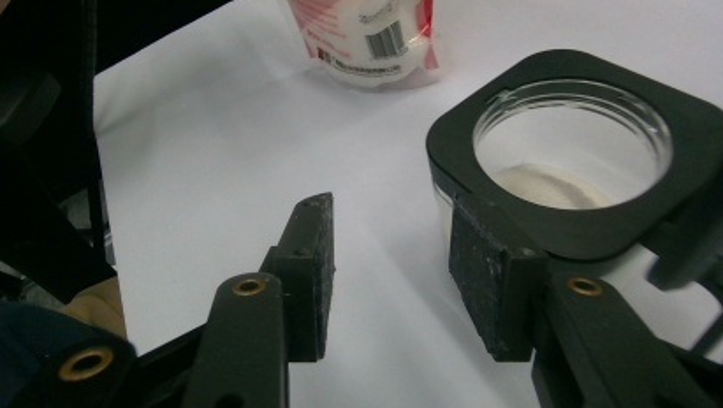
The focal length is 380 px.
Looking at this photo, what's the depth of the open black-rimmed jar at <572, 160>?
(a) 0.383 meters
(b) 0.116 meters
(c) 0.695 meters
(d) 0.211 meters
d

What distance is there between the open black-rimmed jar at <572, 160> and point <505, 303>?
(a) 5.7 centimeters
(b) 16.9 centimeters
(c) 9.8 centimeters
b

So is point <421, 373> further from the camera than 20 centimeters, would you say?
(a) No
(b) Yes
a

